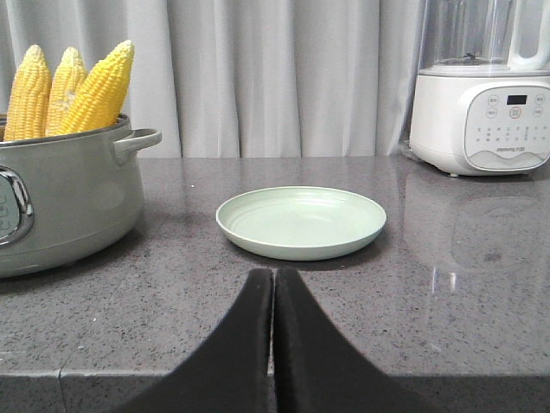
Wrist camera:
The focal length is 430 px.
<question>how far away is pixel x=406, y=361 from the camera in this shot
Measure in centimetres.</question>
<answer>30.5 centimeters.</answer>
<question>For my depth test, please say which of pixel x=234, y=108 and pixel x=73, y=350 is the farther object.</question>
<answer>Pixel x=234, y=108.</answer>
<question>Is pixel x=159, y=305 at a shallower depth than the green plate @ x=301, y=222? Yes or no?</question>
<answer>Yes.</answer>
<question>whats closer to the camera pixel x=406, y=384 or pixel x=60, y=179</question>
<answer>Pixel x=406, y=384.</answer>
